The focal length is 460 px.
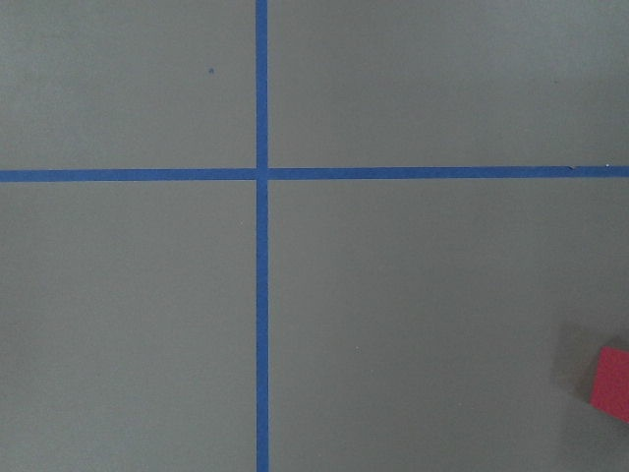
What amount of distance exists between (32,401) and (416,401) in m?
0.321

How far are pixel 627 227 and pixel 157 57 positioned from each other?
43.2 centimetres

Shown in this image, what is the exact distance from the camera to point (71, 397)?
38.0 centimetres

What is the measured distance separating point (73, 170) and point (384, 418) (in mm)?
337

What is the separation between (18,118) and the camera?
1.291 ft

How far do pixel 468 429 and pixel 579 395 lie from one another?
0.322 ft

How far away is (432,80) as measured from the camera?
39.7 centimetres

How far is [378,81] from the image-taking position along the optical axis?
1.303ft

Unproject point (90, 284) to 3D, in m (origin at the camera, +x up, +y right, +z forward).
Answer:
(-0.040, -0.189, 0.386)

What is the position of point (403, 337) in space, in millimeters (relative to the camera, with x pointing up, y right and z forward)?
(-84, 75, 384)

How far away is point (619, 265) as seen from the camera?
15.31 inches

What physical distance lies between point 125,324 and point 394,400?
0.771 feet

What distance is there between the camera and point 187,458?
378mm

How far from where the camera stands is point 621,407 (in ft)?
1.131

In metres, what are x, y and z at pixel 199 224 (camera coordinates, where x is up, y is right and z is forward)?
(0.011, -0.098, 0.389)

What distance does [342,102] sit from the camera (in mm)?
396

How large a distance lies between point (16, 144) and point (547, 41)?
47.2cm

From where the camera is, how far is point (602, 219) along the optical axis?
391 millimetres
